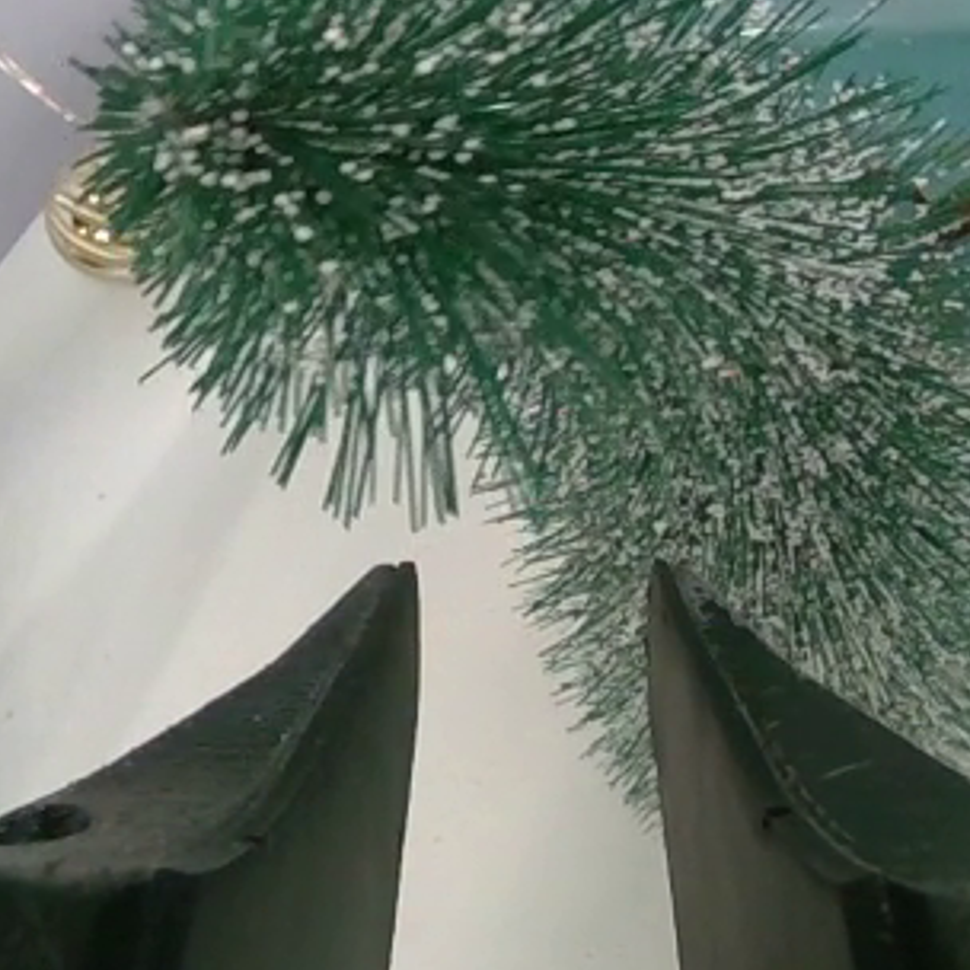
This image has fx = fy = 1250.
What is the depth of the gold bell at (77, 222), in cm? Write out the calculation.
Real span ≈ 6.0 cm
Edge pixels: (57, 184), (108, 279)
Apparent span = √((108 − 57)² + (279 − 184)²) = 108 px
Depth = focal length × real span / apparent span = 1250 × 6.0 / 108 = 69.4 cm
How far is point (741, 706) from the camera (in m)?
0.098
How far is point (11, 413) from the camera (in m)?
0.710
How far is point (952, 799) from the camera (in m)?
0.079
